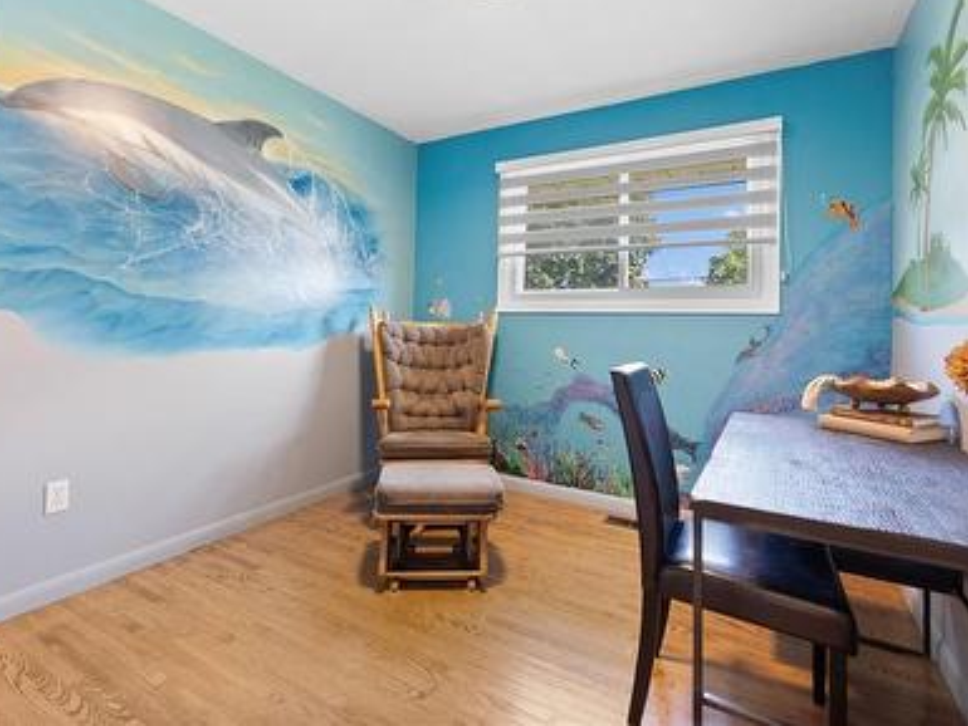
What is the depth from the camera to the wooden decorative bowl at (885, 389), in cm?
152.0
